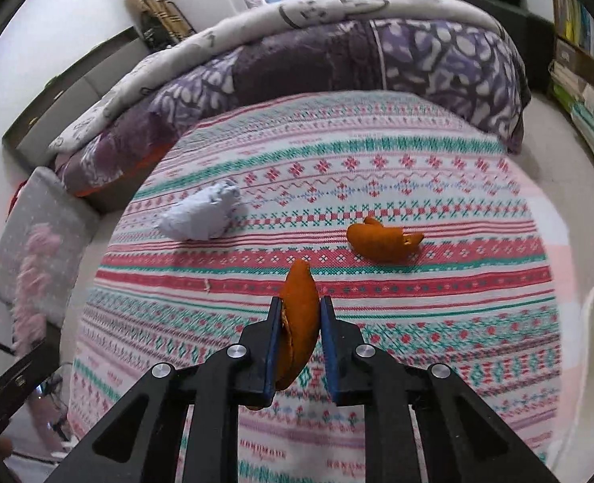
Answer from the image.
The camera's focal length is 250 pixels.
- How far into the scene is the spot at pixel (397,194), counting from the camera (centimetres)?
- It's about 20.6 cm away.
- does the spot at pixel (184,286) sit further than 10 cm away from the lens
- Yes.
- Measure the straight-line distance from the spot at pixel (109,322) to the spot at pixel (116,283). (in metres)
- Straight line: 0.059 m.
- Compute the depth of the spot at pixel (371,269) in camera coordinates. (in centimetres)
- About 18.5 cm from the camera.
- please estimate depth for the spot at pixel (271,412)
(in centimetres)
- That's 15.2 cm.
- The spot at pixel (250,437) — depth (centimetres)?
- That's 14.5 cm.
